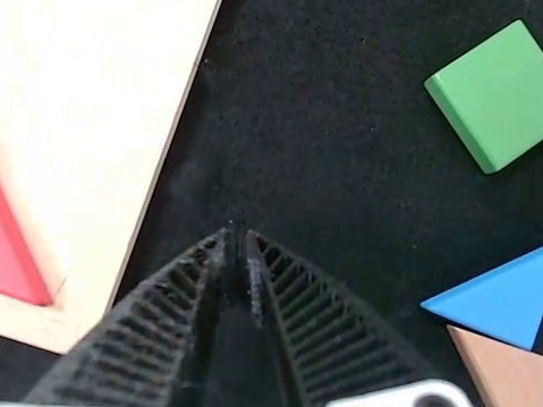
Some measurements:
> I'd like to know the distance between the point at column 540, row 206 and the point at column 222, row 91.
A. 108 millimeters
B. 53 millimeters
A
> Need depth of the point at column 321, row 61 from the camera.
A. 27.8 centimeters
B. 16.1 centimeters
B
